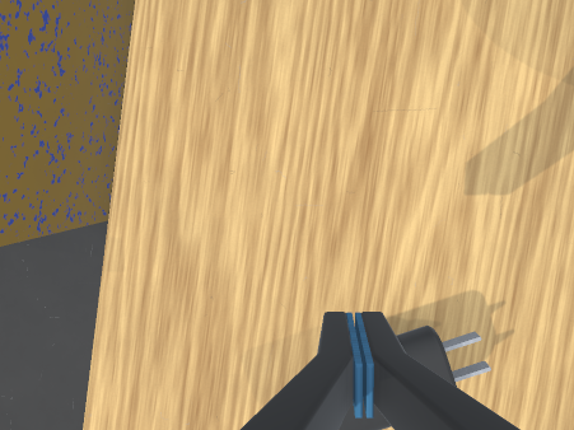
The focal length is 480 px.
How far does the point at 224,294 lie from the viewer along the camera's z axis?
0.203 metres

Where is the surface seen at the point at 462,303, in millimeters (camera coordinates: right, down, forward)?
(73, 37, 198)

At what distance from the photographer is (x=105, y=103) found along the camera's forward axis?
2.569ft

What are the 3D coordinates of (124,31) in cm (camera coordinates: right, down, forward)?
(-26.8, -30.4, 80.9)

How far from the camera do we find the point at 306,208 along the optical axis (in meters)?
0.198

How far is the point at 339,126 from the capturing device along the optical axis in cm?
19.4

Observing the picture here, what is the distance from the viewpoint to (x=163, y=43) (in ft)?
0.640

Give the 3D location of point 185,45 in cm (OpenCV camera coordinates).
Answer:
(-4.0, -6.8, 19.5)

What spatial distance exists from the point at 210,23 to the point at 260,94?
1.35 inches

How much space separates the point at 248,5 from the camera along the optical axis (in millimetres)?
192

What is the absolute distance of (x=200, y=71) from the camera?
0.195 metres

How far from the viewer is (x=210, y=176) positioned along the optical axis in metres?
0.199

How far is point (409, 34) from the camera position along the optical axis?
190 mm
